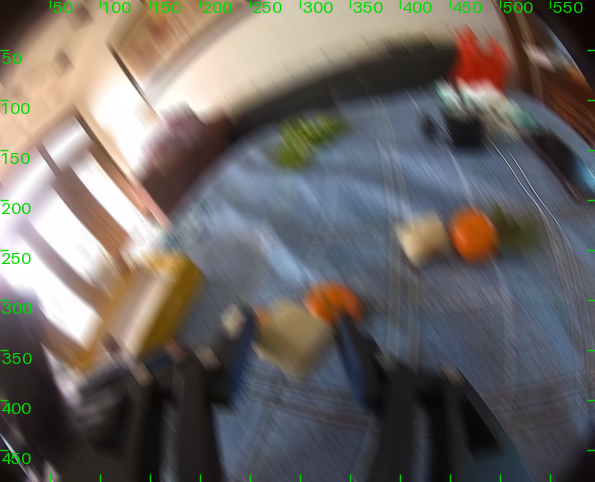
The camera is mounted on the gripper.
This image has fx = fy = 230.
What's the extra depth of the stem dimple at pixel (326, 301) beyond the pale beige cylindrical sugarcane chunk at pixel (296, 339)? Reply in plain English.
Roughly 4.6 centimeters farther from the camera.
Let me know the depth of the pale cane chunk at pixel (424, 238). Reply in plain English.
Close to 14.9 centimeters.
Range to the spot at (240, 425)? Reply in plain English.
Somewhere near 13.8 centimeters.
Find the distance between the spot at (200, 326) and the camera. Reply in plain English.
Close to 23.4 centimeters.
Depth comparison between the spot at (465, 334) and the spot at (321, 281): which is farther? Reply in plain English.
the spot at (321, 281)
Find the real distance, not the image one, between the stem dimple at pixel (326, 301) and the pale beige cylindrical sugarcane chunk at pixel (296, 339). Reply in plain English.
About 5.2 centimeters, straight-line.
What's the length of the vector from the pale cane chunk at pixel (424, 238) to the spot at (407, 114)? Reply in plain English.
The distance is about 34.0 centimeters.
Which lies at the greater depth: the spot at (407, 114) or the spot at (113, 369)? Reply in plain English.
Probably the spot at (407, 114).
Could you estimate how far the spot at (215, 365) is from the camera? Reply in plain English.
7.4 centimeters.
